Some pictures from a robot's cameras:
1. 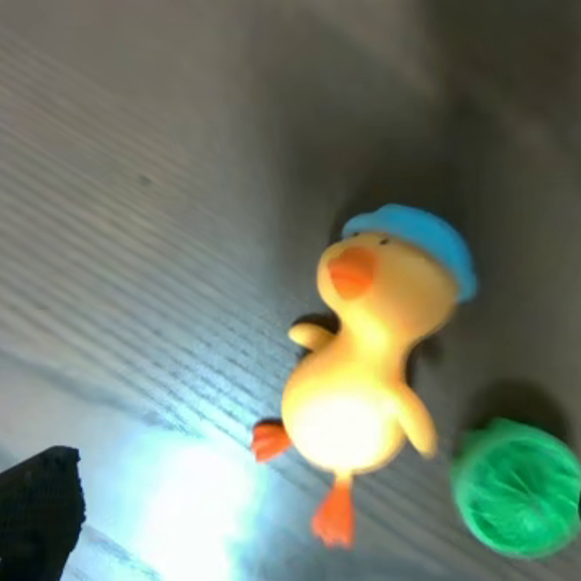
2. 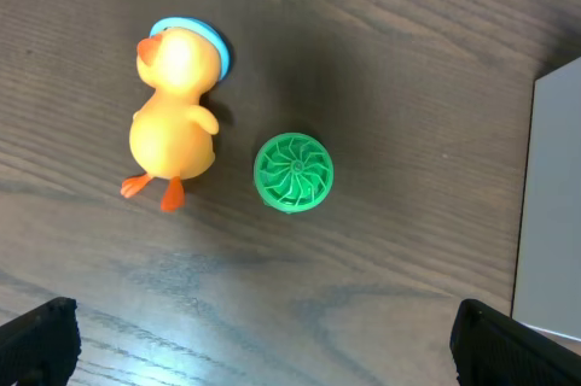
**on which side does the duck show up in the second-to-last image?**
right

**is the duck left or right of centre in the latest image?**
left

